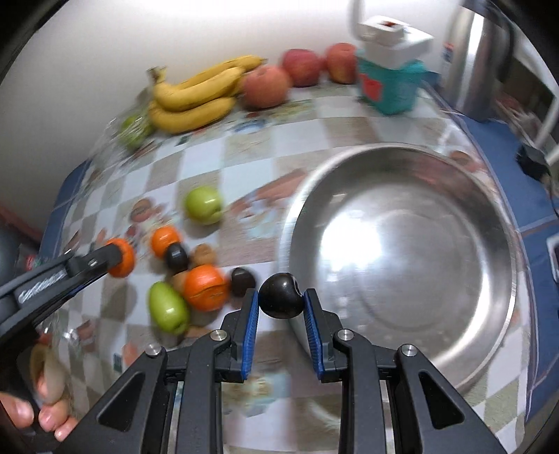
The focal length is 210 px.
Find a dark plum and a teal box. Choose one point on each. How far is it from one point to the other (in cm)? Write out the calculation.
Dark plum: pixel (281, 295), depth ~ 11.4 cm
Teal box: pixel (390, 85), depth ~ 19.4 cm
Gap in the image plane ~ 27.0 cm
Depth gap = 19.4 - 11.4 = 8.0 cm
Total distance = sqrt(gap in the image plane**2 + depth gap**2) = sqrt(27.0**2 + 8.0**2) = 28.2 cm
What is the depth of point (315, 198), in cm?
18.5
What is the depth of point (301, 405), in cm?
14.2
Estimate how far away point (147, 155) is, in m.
0.314
